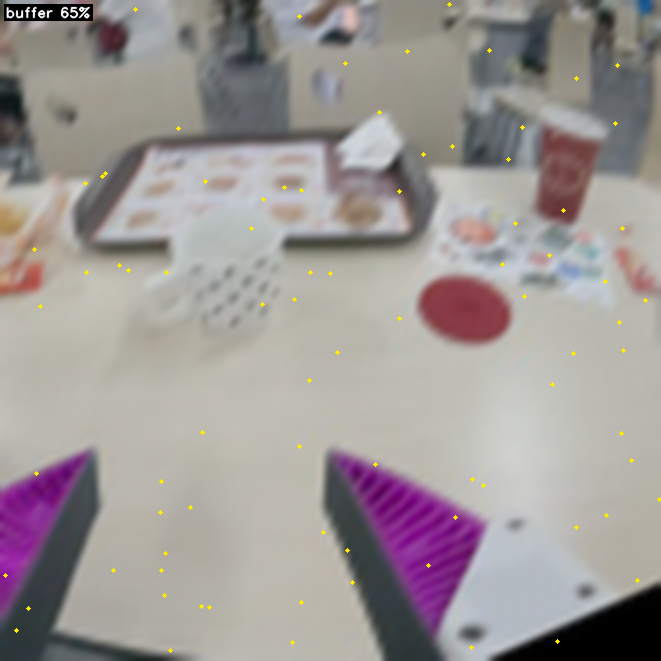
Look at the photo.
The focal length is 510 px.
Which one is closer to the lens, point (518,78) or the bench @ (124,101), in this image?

bench @ (124,101)

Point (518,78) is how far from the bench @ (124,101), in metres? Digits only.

2.117

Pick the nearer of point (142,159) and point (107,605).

point (107,605)

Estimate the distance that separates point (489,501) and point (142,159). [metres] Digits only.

0.637

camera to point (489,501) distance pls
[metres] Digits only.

0.311

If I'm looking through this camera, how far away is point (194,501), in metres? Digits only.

0.306

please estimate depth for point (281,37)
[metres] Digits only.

2.203

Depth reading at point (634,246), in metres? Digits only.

0.535

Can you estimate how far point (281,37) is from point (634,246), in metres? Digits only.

2.220

